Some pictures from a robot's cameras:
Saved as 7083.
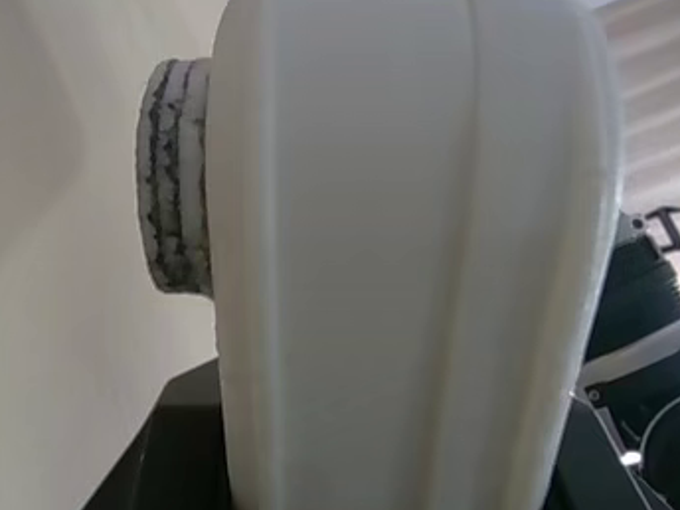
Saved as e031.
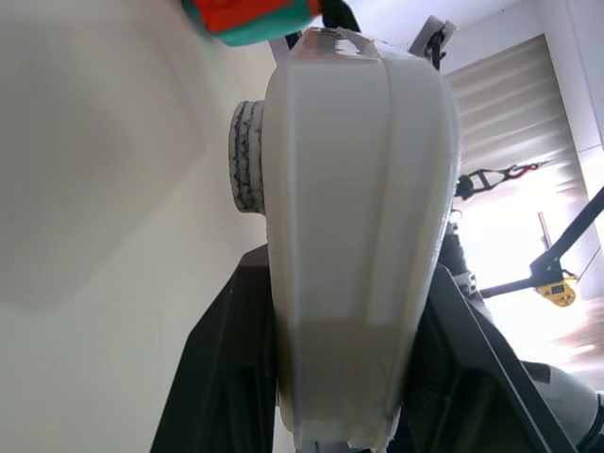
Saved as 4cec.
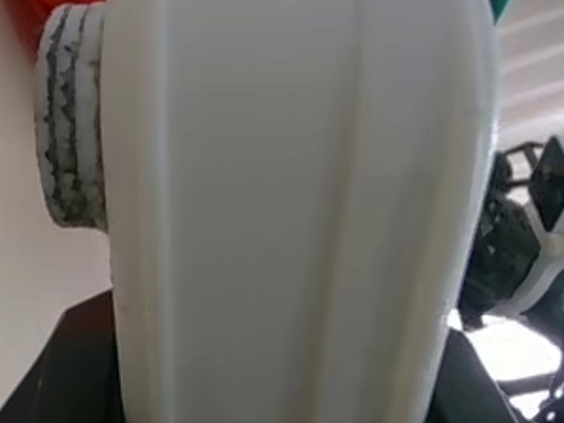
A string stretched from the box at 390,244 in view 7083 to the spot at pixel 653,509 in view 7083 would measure 3.1 cm.
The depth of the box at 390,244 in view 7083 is 5.8 cm.
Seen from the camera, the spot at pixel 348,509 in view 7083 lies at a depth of 5.9 cm.
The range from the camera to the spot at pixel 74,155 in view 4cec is 6.3 cm.
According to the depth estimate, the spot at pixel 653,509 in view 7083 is 6.3 cm from the camera.
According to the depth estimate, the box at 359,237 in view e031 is 5.5 cm from the camera.
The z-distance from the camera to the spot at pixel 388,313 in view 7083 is 5.7 cm.
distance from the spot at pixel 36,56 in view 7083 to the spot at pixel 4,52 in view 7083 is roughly 1.7 cm
